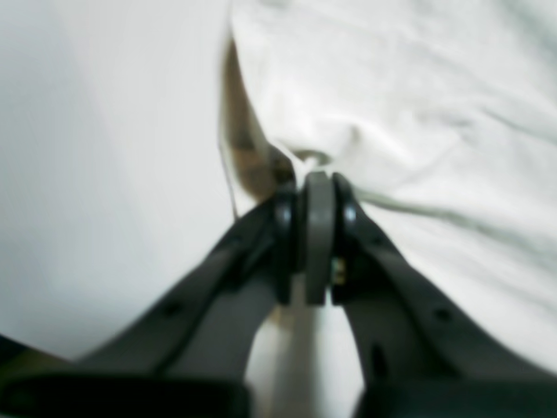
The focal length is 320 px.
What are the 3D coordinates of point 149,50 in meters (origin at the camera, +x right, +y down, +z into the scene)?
(-0.047, -0.058, 0.121)

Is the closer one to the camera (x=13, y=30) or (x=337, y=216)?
(x=337, y=216)

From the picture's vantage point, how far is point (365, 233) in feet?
0.288

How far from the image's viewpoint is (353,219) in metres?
0.092

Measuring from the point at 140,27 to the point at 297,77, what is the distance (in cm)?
6.1

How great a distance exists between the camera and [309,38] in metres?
0.116

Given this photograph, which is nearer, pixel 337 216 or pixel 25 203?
pixel 337 216

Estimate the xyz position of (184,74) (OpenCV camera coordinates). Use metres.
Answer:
(-0.034, -0.049, 0.119)

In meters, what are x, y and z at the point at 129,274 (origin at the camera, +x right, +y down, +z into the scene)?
(-0.059, 0.026, 0.131)

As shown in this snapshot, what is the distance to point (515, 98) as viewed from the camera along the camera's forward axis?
105 millimetres

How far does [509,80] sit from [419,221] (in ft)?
0.193

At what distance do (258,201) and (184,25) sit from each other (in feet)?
0.226

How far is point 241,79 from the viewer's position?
116 mm

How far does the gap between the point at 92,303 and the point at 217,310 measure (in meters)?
0.094

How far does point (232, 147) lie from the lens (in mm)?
118

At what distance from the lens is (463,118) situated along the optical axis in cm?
10.8

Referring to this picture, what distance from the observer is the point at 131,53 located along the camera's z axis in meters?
0.122

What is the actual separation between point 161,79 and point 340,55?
2.62 inches

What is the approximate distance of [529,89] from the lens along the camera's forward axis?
103 mm

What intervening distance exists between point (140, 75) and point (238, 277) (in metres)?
0.090
